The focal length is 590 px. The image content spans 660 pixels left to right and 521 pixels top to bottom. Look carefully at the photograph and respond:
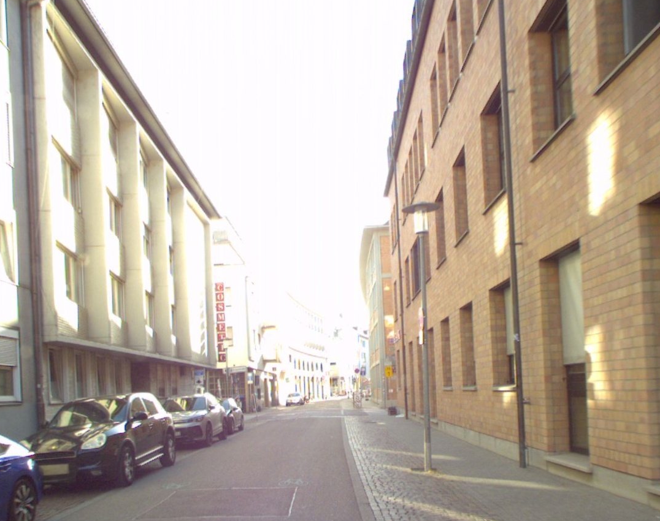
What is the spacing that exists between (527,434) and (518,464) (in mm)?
561

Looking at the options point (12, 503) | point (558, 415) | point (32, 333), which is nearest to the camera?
point (12, 503)

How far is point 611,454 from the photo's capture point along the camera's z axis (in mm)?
7669

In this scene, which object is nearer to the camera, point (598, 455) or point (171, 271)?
point (598, 455)

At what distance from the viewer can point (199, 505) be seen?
299 inches

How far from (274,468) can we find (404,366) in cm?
1784

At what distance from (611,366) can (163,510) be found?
6.10 meters

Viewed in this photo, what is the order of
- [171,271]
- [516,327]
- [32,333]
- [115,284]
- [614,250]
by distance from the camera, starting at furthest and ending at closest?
1. [171,271]
2. [115,284]
3. [32,333]
4. [516,327]
5. [614,250]

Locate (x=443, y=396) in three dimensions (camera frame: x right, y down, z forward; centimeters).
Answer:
(356, 426, 1866)

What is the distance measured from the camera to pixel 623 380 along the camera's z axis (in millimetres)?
7503

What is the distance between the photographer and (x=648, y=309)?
7182 millimetres

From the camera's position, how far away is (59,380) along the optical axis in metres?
15.4

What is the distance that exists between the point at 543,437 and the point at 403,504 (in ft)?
11.8

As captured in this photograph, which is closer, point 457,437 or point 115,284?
point 457,437

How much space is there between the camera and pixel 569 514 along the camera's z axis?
6.59 meters

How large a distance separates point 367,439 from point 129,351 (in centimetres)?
841

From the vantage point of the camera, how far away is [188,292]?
28898 mm

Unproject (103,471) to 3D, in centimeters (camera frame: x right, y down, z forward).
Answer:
(-385, 347, 931)

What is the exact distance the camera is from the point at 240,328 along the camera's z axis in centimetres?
4635

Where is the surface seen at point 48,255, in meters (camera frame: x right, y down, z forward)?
(-6.97, -0.12, 14.53)

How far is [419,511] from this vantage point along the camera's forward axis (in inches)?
278

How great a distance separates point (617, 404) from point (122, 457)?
7.74 metres

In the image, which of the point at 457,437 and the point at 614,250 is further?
the point at 457,437
